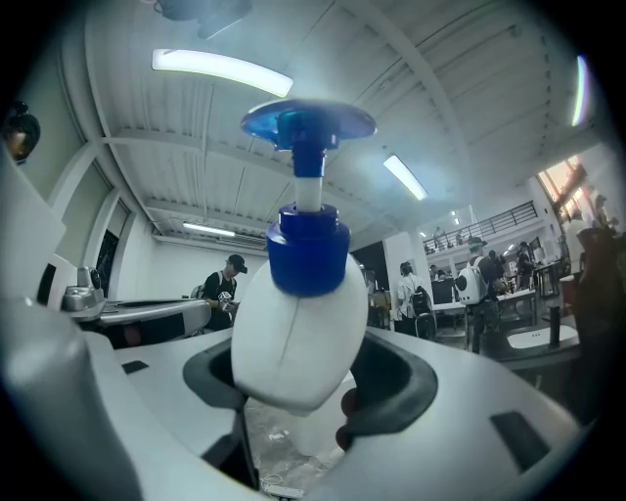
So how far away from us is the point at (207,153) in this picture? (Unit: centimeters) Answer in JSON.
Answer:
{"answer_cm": 132.8}
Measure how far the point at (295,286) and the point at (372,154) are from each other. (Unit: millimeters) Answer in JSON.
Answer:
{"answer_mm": 2224}
